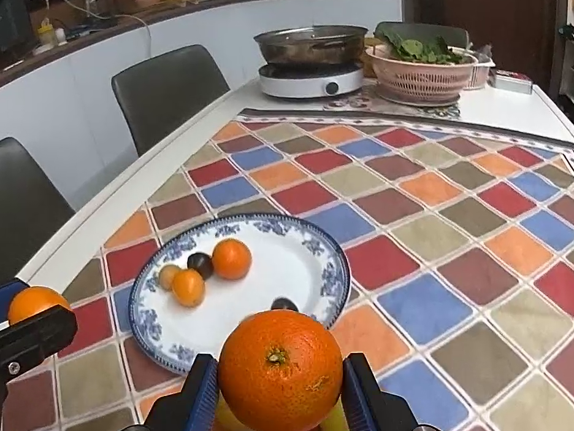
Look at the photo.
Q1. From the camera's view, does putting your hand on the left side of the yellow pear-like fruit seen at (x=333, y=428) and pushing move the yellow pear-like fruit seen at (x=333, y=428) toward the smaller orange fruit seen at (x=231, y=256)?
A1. no

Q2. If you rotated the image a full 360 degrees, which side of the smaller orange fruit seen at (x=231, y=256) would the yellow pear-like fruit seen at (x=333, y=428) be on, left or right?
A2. right

